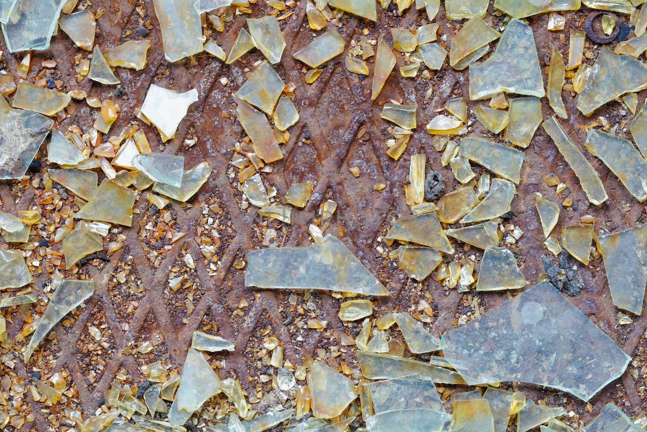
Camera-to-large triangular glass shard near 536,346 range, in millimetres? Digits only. 389
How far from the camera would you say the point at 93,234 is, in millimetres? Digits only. 393
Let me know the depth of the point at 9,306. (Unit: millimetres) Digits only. 396
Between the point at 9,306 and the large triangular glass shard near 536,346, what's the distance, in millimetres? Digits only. 291
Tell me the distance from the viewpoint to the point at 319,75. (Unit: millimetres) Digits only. 398
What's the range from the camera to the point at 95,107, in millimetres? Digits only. 396
